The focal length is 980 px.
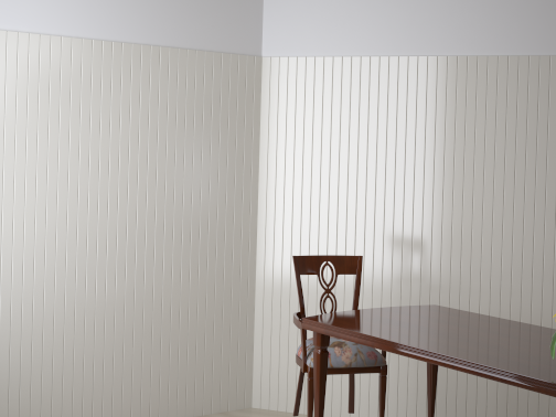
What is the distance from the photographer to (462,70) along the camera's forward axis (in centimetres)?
494

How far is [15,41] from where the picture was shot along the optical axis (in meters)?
4.61

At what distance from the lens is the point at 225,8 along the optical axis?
207 inches

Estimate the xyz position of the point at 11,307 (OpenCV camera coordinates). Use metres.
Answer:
(-1.24, 0.46, 4.70)

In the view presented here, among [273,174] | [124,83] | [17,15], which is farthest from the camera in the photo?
[273,174]

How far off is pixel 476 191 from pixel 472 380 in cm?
97

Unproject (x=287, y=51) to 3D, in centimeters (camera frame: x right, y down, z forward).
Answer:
(5, -86, 534)

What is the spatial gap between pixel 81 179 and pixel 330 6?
5.28 ft

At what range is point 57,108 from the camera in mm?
4752

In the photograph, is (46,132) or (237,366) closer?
(46,132)

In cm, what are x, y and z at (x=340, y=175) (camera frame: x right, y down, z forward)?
(34, -18, 523)

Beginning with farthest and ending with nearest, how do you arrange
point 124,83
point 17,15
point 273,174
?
point 273,174
point 124,83
point 17,15

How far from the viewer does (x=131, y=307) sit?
504 cm

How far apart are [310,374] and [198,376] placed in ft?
4.14

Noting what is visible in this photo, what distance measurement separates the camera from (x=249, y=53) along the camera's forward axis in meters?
5.35

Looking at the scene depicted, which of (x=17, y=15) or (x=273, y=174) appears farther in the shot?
(x=273, y=174)

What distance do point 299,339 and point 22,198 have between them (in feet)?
5.47

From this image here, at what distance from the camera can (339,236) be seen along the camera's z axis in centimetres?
525

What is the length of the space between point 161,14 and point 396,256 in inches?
69.0

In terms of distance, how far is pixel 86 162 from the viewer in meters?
4.85

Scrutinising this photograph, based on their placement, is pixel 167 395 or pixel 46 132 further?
pixel 167 395

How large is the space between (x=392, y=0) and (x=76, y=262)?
210 centimetres

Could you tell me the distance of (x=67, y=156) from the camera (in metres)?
4.80
